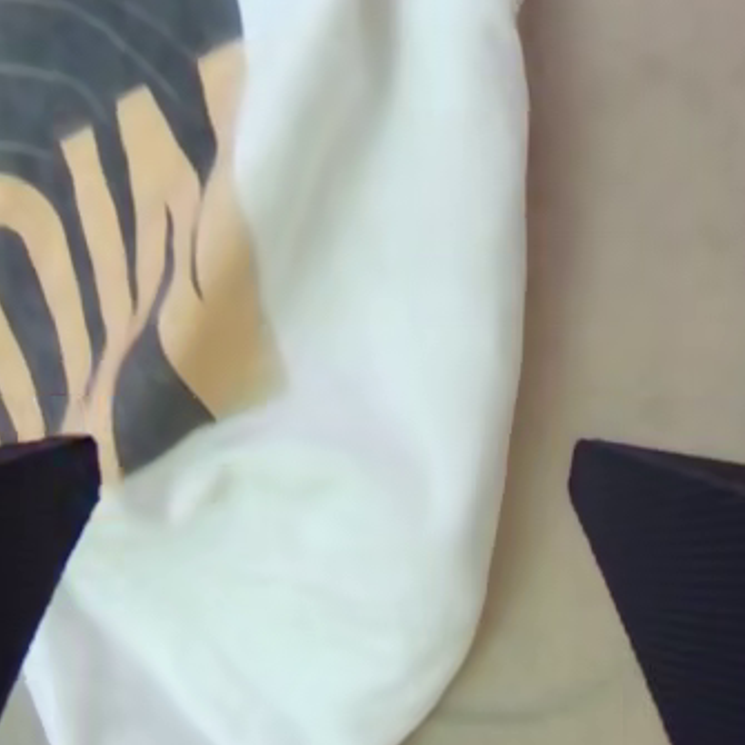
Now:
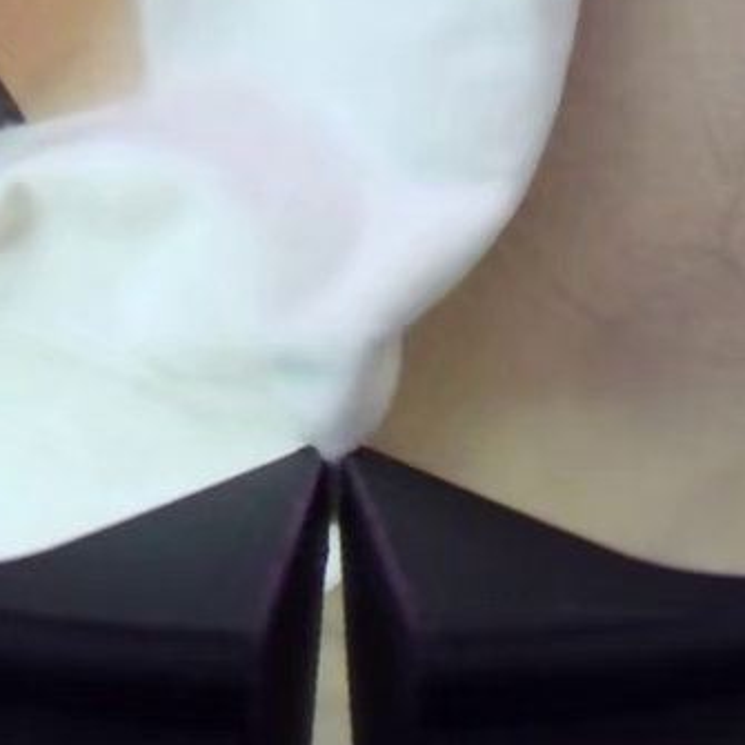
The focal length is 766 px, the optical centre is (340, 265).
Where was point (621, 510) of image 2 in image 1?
hidden
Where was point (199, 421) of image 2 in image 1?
[359, 585]
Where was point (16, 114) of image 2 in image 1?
[211, 418]
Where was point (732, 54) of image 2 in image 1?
[638, 302]
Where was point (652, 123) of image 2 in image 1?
[598, 355]
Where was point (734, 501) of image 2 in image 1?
hidden
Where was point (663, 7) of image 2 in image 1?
[590, 286]
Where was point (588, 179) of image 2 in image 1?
[567, 396]
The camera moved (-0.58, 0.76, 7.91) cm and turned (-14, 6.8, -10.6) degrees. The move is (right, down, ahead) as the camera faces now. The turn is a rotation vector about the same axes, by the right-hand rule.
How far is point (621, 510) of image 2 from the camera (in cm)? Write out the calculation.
Match in image 1: hidden, so can't triangulate
Depth by eye: about 12.7 cm
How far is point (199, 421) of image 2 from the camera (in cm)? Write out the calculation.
Match in image 1: (359, 585)
Lens distortion: too large to triangulate
Depth by eye: about 13.1 cm
